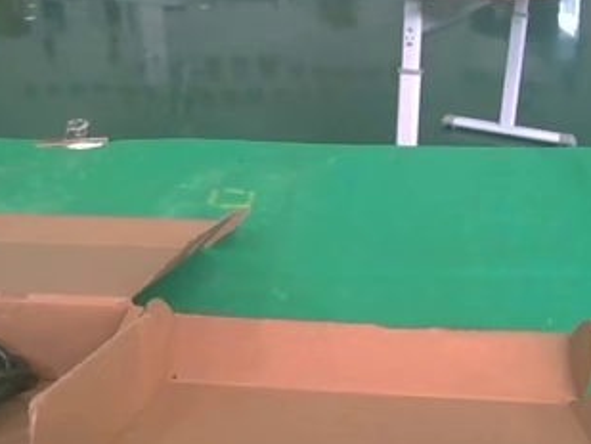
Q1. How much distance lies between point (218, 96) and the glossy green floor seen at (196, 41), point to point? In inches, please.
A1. 33.2 inches

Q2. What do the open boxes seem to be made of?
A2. Brown cardboard

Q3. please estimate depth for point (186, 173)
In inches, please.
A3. 27.9 inches

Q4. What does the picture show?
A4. Open brown boxes sit on a green surface, with white metal legs standing on a shiny floor in the background.

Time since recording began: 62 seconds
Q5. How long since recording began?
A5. 62 seconds

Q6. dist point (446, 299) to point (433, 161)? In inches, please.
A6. 9.6 inches

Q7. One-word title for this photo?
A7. Workspace

